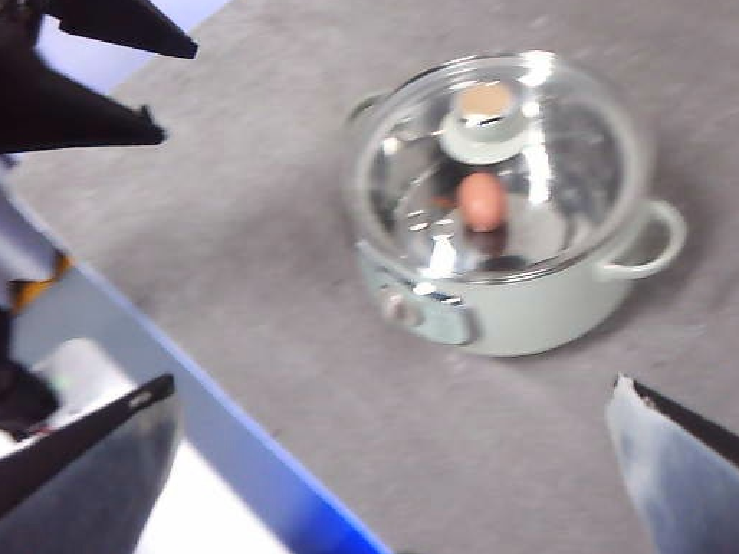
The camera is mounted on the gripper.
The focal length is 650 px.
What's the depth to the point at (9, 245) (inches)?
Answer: Roughly 66.7 in from the viewpoint.
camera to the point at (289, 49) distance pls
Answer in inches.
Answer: Maybe 33.4 in.
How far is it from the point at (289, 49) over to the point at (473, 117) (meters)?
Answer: Estimated: 0.473 m.
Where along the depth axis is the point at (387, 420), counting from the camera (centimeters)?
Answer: 54.8 cm from the camera.
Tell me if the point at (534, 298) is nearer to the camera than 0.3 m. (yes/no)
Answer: No
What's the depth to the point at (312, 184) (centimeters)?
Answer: Approximately 71.3 cm.
